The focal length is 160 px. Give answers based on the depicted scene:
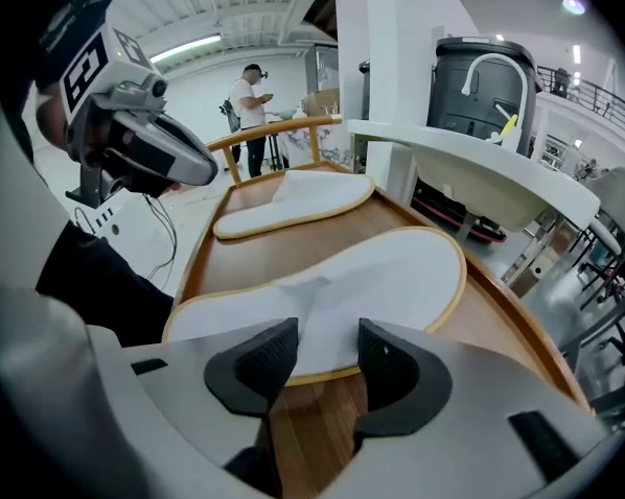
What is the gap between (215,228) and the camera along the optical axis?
0.227 metres

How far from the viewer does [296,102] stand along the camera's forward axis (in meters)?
2.757

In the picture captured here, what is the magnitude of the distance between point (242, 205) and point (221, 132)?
154.95 inches

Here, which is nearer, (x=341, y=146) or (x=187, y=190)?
(x=341, y=146)

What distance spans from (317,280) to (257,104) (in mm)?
2080

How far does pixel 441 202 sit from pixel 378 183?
380mm

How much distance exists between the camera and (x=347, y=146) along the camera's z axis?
0.838 m

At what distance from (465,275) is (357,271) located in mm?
95

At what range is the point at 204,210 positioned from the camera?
6.235 ft

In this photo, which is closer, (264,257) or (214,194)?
(264,257)

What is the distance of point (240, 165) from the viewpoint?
3309 mm

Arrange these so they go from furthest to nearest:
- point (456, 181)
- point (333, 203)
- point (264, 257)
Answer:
point (456, 181), point (333, 203), point (264, 257)

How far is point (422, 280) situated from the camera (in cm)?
10.4

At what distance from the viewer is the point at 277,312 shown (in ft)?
0.373

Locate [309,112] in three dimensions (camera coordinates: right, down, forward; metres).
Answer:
(-0.055, -1.445, 1.339)

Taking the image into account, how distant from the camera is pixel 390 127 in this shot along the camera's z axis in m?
0.320

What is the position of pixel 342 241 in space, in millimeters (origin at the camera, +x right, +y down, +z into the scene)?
(35, -9, 180)
